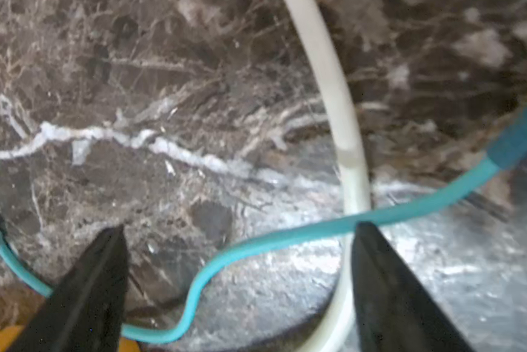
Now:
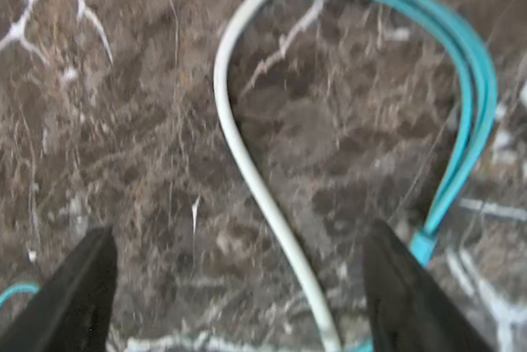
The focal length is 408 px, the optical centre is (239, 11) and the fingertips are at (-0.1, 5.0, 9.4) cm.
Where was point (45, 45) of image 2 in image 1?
out of view
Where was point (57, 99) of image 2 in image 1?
out of view
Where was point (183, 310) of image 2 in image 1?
[119, 97]
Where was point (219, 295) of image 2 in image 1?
[174, 85]
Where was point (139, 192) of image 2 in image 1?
out of view
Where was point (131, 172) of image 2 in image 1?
out of view
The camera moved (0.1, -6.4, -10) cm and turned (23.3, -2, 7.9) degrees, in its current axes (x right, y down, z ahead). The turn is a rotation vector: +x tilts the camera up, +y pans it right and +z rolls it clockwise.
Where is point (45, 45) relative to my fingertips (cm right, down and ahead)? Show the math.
Same point in image 1: out of view, so can't triangulate
Depth by eye: about 29.9 cm
Right of the camera: about -14.2 cm
Down from the camera: about 2.3 cm
Offset = (right, down, depth) - fingertips = (-14.2, 2.3, 29.9) - (-0.1, 5.0, 9.4) = (-14.1, -2.7, 20.5) cm
Between the fingers? no
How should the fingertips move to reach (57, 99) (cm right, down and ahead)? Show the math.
Same point in image 1: out of view, so can't triangulate
Depth by eye: about 28.6 cm
Right of the camera: about -12.7 cm
Down from the camera: about 5.7 cm
Offset = (right, down, depth) - fingertips = (-12.7, 5.7, 28.6) - (-0.1, 5.0, 9.4) = (-12.6, 0.7, 19.2) cm
Between the fingers? no
